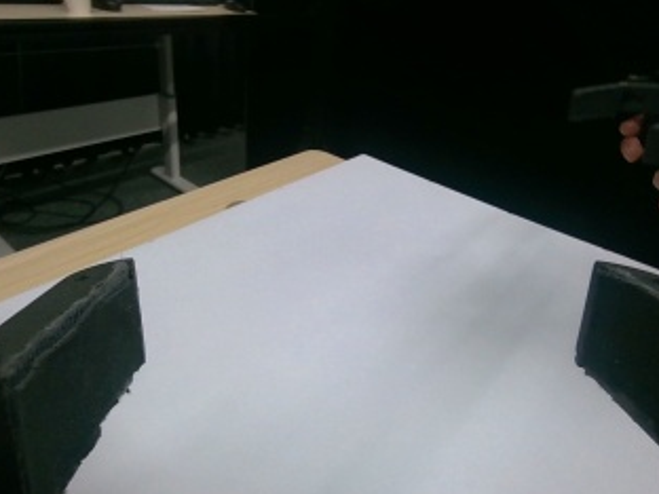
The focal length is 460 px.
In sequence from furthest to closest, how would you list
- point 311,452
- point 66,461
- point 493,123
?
point 493,123, point 311,452, point 66,461

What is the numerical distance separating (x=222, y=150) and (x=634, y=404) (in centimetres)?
245.4

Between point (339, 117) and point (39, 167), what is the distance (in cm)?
144.0

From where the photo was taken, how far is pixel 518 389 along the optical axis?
0.380 m

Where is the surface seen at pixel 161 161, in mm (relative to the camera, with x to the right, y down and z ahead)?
(-809, -412, 2185)

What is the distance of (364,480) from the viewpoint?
0.298 m

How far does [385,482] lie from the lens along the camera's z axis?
29.9 centimetres

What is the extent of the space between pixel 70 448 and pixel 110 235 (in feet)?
1.636

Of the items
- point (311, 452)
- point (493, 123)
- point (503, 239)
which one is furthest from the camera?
point (493, 123)

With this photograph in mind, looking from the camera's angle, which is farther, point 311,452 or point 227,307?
point 227,307

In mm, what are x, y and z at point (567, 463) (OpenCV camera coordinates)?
(169, 154, 328)

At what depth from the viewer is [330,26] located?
4.084ft

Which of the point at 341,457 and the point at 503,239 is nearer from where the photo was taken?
the point at 341,457

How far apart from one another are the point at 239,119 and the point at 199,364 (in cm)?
254.4

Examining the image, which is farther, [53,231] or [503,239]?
[53,231]

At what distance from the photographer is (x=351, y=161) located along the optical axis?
729 mm

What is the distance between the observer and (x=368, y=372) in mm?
375

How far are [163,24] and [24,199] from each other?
1069 millimetres

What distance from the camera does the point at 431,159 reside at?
1096 millimetres

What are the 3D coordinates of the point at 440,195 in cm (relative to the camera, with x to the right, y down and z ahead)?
(16.0, -7.5, 66.6)

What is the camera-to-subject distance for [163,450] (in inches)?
11.62

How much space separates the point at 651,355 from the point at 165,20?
1.333 metres

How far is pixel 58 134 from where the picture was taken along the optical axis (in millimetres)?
1601
